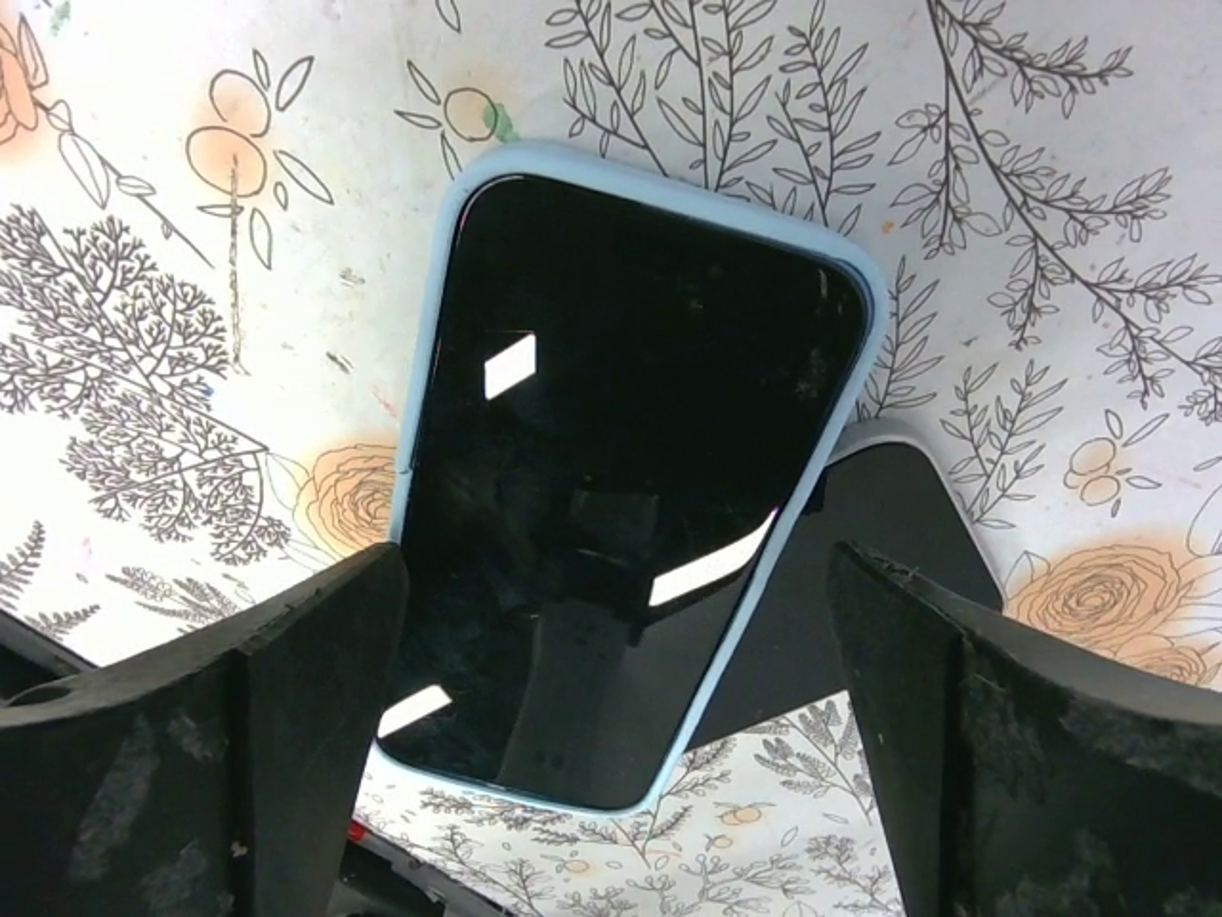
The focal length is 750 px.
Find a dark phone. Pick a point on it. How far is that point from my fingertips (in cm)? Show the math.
Where the fingertips would meet: at (609, 564), depth ~ 14.9 cm
Dark phone: at (642, 363), depth ~ 13.0 cm
Ahead = object depth - fingertip depth = 13.0 - 14.9 = -1.9 cm
Right of the fingertips ~ 0.6 cm
Down from the fingertips ~ -3.7 cm
Total distance = sqrt(ahead**2 + right**2 + down**2) = sqrt((-1.9)**2 + 0.6**2 + (-3.7)**2) = 4.2 cm
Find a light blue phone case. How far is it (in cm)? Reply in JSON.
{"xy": [548, 161], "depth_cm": 11.4}
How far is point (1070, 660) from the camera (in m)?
0.09
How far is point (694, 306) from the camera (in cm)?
12.4
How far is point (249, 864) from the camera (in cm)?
8.9
